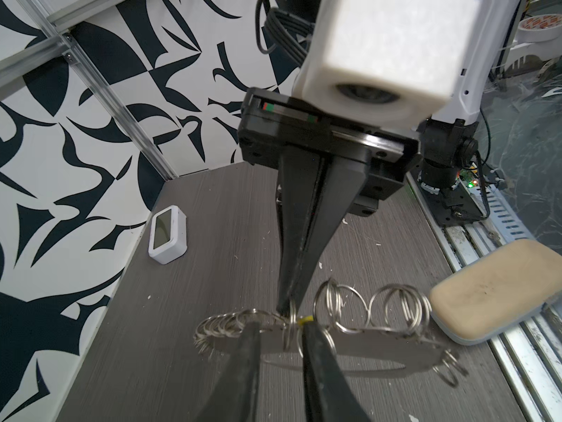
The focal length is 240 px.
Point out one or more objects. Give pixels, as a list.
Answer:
- small brass-yellow key (306, 321)

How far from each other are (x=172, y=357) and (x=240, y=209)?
0.325 metres

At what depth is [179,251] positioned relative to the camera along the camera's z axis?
0.568 metres

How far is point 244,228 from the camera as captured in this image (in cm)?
57.4

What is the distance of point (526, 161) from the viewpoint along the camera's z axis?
0.456 meters

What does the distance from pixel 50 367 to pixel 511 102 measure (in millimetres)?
1133

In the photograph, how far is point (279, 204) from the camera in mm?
123

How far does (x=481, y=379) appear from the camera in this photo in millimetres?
301

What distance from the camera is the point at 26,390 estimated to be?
428mm

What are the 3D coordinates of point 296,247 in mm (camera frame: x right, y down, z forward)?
(8, 16, 116)

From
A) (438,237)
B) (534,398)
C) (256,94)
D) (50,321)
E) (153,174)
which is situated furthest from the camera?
(153,174)

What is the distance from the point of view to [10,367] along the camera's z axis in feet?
1.360

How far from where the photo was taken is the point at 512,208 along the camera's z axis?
41.1cm

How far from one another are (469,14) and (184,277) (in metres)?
0.583

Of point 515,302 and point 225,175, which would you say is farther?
point 225,175

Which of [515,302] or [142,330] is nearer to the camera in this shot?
[515,302]

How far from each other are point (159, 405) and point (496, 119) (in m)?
0.869

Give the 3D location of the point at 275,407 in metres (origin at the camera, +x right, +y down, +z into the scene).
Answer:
(-0.008, 0.261, 0.346)
